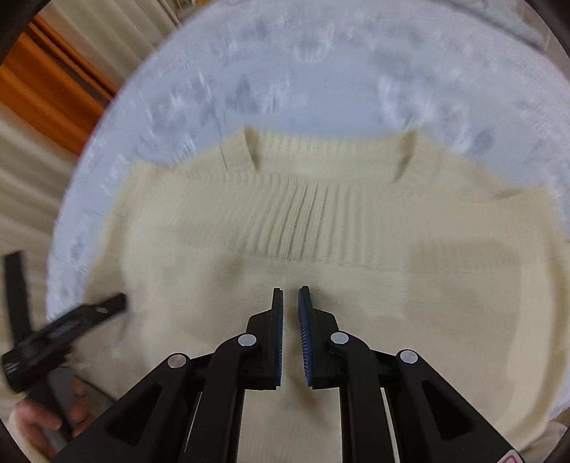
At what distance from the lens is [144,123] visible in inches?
10.95

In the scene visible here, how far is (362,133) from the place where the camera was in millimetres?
179

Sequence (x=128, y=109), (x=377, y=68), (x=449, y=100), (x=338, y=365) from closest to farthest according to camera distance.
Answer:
(x=338, y=365) → (x=449, y=100) → (x=377, y=68) → (x=128, y=109)

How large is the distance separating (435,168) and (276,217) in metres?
0.139

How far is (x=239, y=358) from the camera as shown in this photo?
68 millimetres

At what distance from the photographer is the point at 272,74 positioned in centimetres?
23.5

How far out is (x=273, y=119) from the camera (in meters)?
0.207

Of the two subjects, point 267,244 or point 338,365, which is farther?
point 267,244

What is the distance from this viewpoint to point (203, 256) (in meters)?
0.190

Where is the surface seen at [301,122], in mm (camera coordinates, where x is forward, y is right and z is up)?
(198, 15, 104)

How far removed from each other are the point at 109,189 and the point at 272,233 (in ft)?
0.872

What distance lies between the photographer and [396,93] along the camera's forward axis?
18.6cm

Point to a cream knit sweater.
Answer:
[322, 250]

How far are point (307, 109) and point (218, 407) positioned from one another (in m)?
0.233

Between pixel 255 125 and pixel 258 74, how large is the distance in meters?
0.104

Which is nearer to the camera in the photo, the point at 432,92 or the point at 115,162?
the point at 432,92

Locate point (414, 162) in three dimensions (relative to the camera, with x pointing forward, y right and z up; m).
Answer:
(0.153, 0.103, 0.056)

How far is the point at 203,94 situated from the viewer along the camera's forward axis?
25.5 cm
